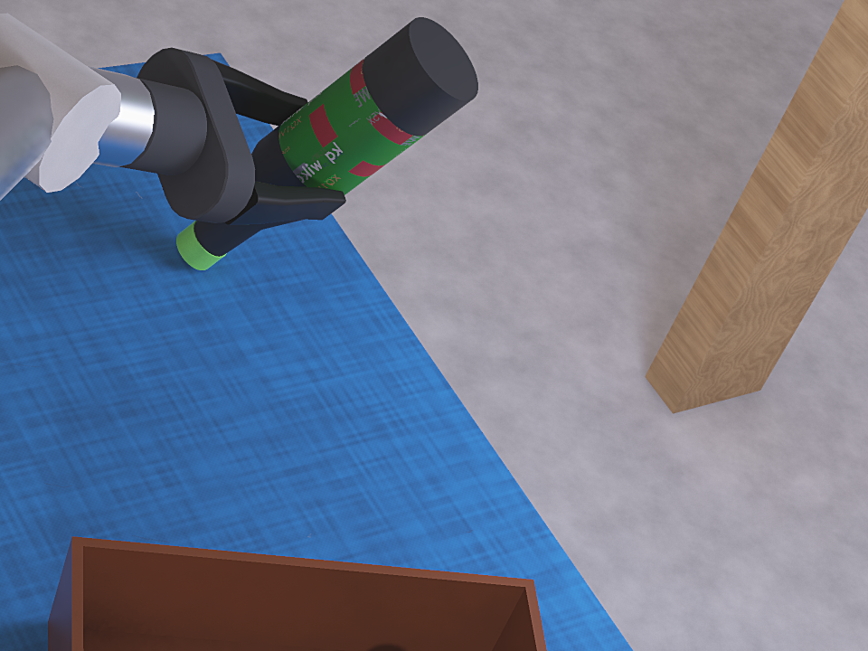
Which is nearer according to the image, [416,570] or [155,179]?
[416,570]

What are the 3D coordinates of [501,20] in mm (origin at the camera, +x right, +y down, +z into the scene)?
(94, -427, 2968)

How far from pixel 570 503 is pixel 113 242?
3.453ft

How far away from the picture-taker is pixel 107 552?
1122 millimetres

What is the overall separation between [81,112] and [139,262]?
0.889 feet

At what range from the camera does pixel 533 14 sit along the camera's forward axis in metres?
3.00

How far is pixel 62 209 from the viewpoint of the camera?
1401 mm

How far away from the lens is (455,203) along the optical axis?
2.65 metres

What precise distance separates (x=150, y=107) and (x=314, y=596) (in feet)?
0.94

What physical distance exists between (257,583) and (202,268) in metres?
0.30

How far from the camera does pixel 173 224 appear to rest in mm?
1422

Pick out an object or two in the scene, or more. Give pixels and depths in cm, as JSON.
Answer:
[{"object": "bottle", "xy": [353, 127], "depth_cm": 128.6}]

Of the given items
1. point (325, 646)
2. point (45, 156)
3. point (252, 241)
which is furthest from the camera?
point (252, 241)

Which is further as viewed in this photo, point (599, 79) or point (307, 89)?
point (599, 79)

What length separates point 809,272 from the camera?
2.41 m

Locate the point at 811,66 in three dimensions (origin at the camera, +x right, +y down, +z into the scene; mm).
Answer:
(392, -269, 2203)

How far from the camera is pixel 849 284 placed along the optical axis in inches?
109.39

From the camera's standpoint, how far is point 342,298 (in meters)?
1.42
